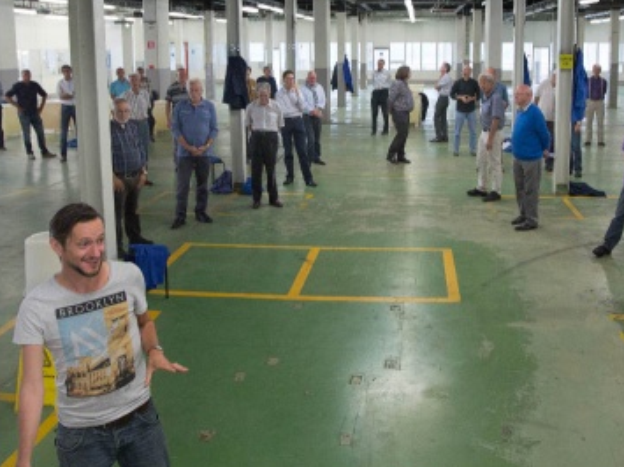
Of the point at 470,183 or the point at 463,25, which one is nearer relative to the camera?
the point at 470,183

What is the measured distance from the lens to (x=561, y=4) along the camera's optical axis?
11.3 m

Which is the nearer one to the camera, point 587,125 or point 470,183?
point 470,183

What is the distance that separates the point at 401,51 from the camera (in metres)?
46.2

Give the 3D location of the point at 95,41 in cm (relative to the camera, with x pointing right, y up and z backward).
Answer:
(-204, 183, -688)

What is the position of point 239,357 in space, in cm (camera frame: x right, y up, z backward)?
(-56, -95, -586)

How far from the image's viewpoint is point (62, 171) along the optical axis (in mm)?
14416

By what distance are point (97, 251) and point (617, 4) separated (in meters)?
28.9

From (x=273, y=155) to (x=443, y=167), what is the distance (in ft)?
16.4

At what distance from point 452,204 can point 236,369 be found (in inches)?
249

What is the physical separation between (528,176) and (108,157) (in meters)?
5.29

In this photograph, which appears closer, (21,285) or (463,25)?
(21,285)

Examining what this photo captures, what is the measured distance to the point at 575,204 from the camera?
1103 centimetres

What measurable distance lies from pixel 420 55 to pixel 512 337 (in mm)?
42492

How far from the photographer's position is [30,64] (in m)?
35.4

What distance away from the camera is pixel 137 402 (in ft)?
9.87

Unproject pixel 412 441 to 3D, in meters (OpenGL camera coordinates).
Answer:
(0.61, -1.25, -4.57)

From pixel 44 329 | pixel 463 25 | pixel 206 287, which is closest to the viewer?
pixel 44 329

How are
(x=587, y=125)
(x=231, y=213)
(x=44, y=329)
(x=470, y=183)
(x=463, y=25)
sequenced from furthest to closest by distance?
1. (x=463, y=25)
2. (x=587, y=125)
3. (x=470, y=183)
4. (x=231, y=213)
5. (x=44, y=329)

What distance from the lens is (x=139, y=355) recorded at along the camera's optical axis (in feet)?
9.99

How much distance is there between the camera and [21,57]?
3530cm

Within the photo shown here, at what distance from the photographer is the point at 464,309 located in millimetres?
6715

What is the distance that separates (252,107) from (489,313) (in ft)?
16.7
